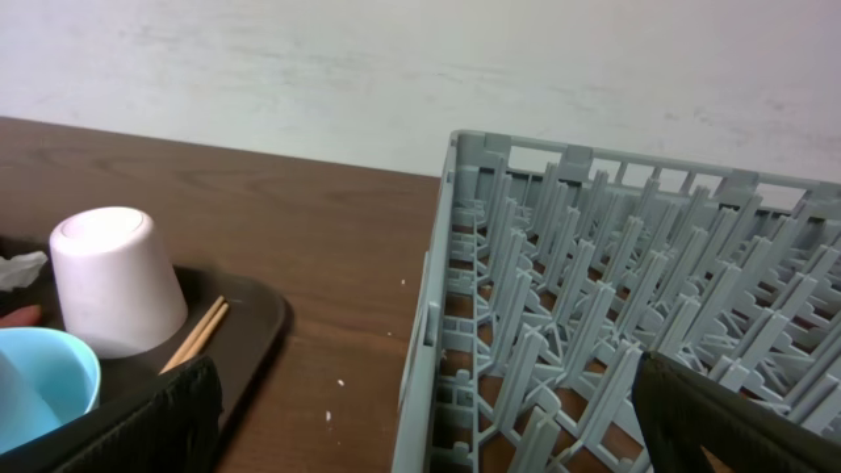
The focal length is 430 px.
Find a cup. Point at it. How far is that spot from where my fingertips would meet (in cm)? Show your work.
Where the fingertips would meet: pixel (415, 391), depth ~ 9.5 cm
Cup: pixel (121, 297), depth ~ 26.9 cm
Forward = object depth - fingertip depth = 26.9 - 9.5 = 17.4 cm
Right of the fingertips ~ -18.8 cm
Down from the fingertips ~ 0.5 cm
Total distance = sqrt(forward**2 + right**2 + down**2) = sqrt(17.4**2 + (-18.8)**2 + 0.5**2) = 25.6 cm
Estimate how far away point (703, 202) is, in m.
0.463
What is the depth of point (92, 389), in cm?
22.7
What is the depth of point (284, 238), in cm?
44.0
